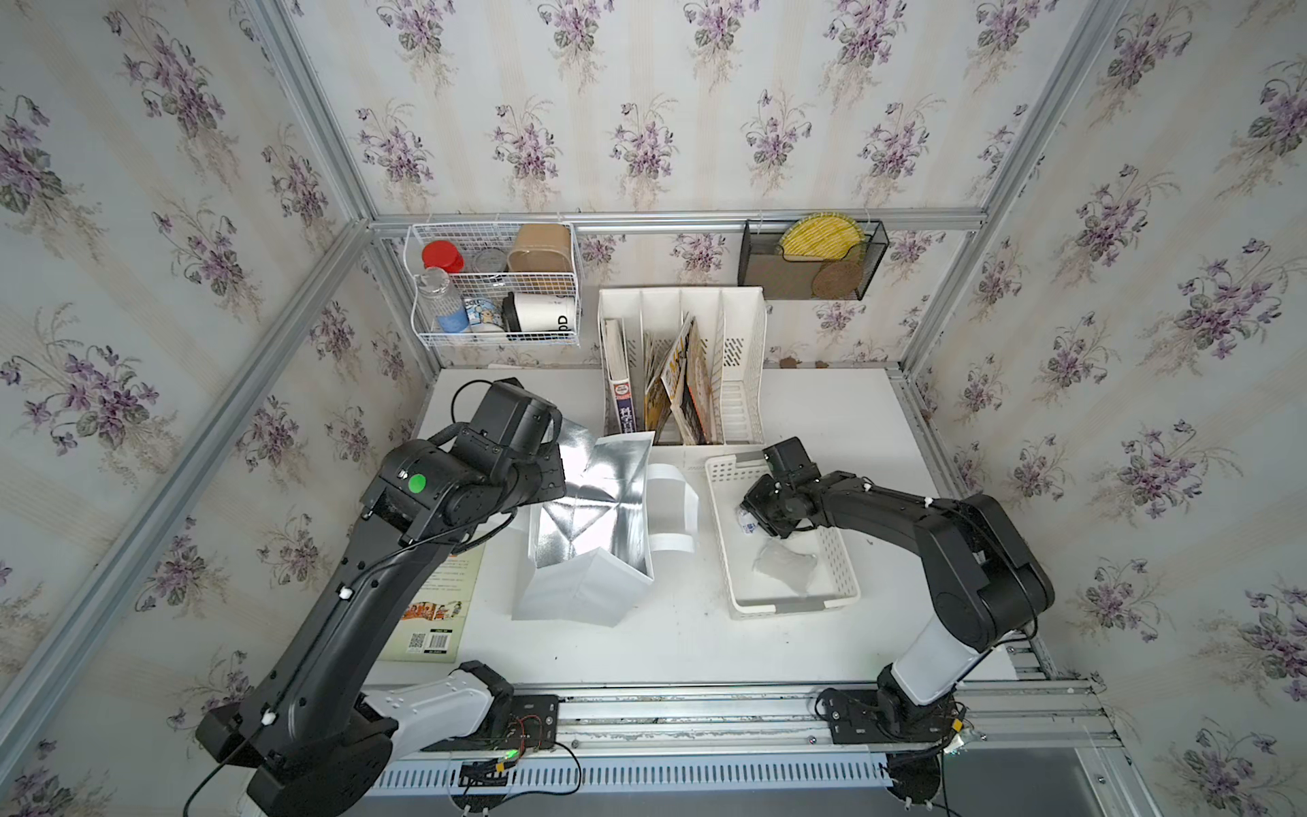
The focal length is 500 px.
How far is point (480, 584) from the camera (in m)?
0.891
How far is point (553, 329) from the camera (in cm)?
95.6
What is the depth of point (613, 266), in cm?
107.2
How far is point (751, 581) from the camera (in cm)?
88.8
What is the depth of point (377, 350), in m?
1.030
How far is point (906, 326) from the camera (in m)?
1.194
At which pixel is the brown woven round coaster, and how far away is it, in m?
(840, 278), 0.983 m
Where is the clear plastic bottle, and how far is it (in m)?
(446, 308), 0.929 m
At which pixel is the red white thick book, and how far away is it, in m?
(621, 382), 0.863 m
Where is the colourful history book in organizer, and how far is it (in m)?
(698, 417), 0.954 m
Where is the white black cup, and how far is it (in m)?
(524, 312), 0.951 m
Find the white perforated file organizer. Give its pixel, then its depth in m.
(681, 361), 0.956 m
